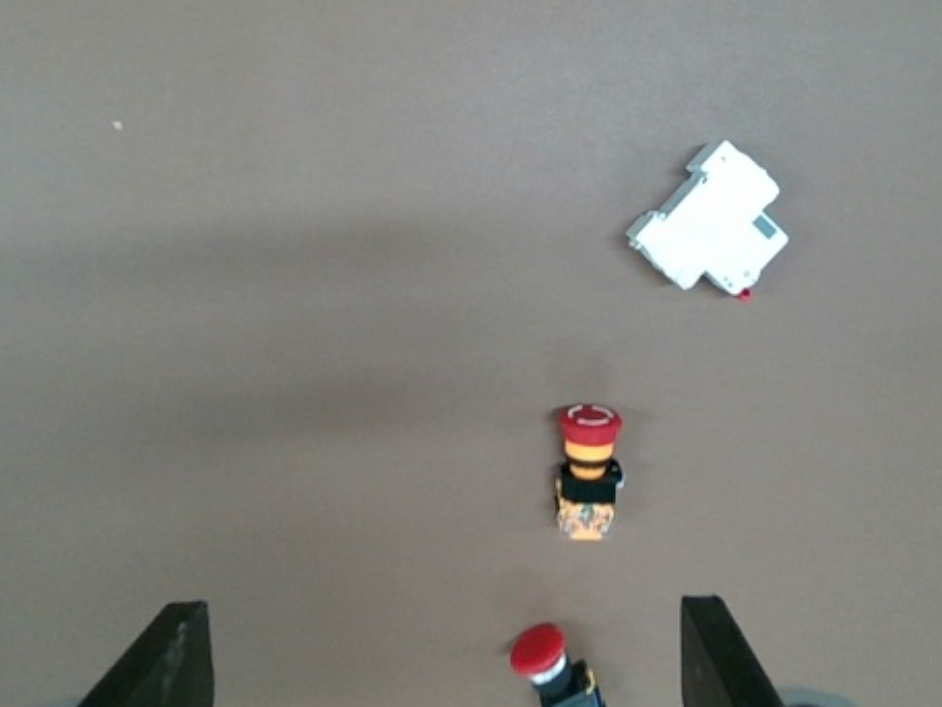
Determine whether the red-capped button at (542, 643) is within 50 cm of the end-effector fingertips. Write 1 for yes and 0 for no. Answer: 1
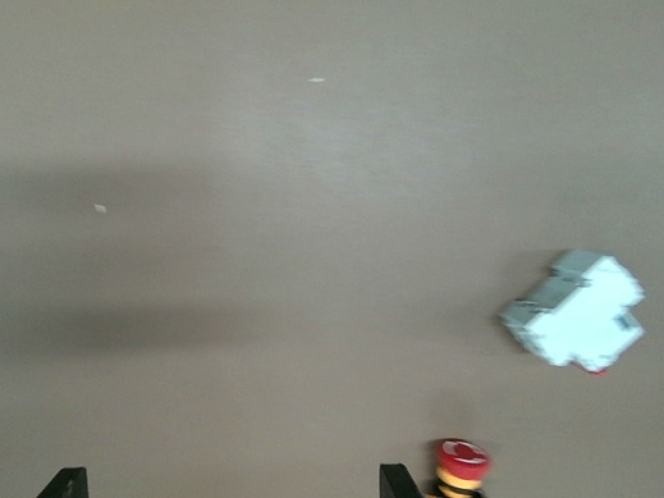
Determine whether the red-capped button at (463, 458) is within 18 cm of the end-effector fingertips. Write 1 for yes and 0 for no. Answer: 0
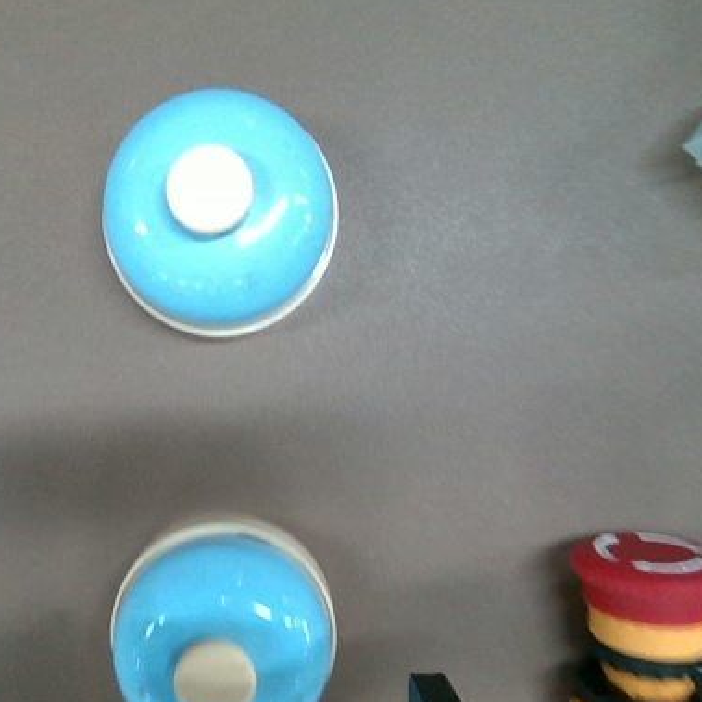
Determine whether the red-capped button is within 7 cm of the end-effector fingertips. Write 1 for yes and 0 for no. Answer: 0
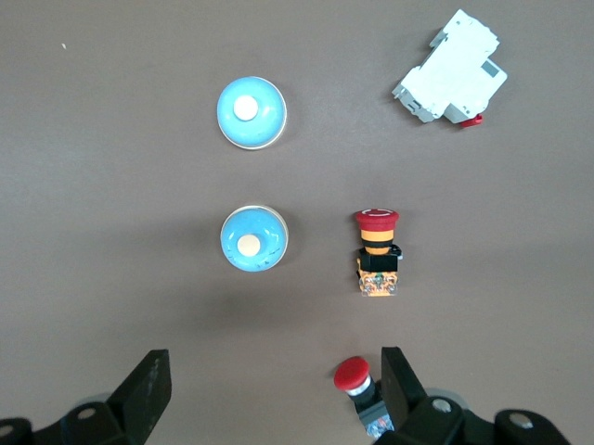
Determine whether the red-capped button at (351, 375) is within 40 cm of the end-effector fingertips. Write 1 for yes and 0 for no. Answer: 1
